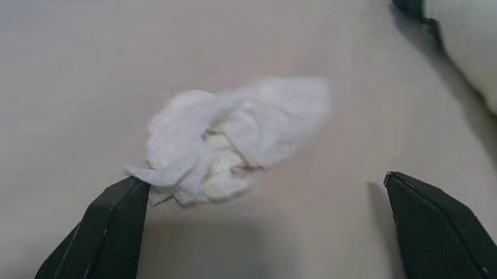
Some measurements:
[request] how far away is the small white tissue from the camera in this shot
[reply] Its depth is about 11.2 centimeters.
[request] The small white tissue — how wide is it in reality?
[reply] 5.2 centimeters wide.
